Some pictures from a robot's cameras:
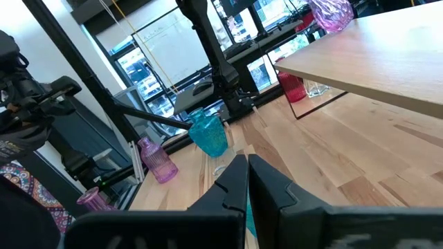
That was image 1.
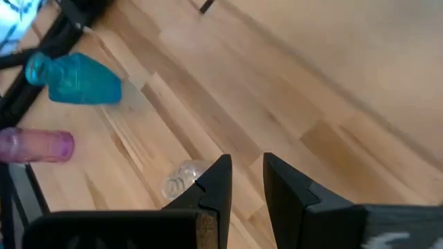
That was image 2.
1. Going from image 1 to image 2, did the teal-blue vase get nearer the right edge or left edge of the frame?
left edge
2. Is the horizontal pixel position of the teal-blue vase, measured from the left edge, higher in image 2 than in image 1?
no
